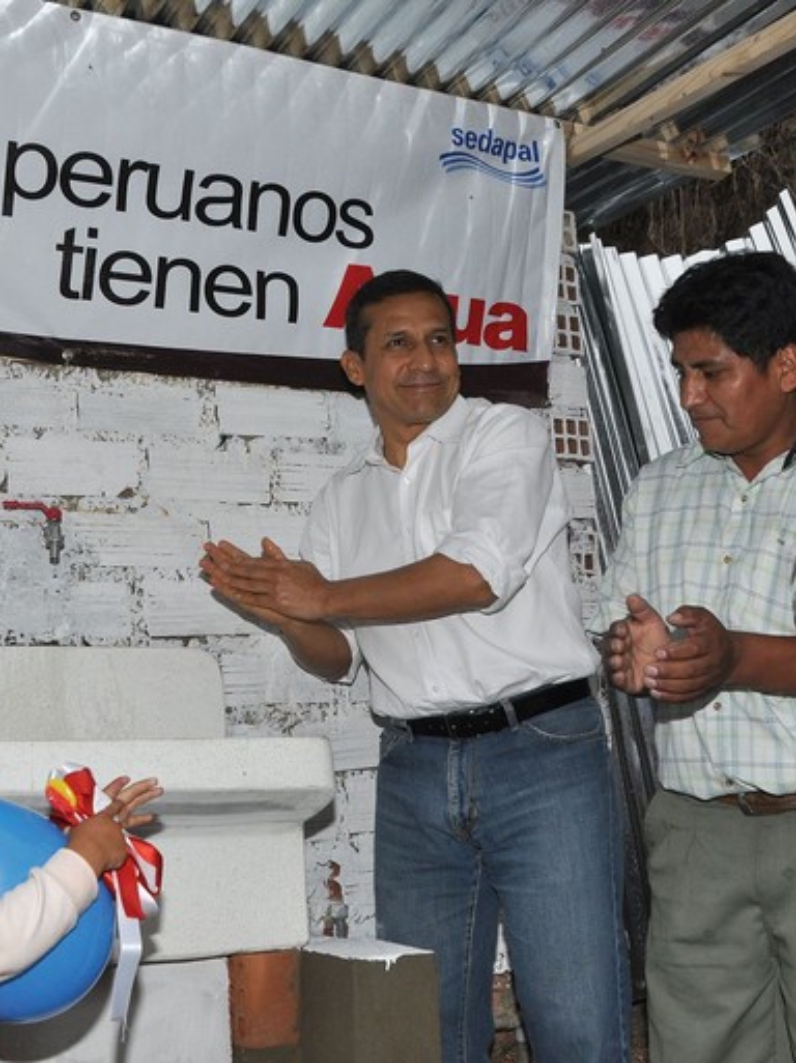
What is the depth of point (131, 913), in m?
1.91
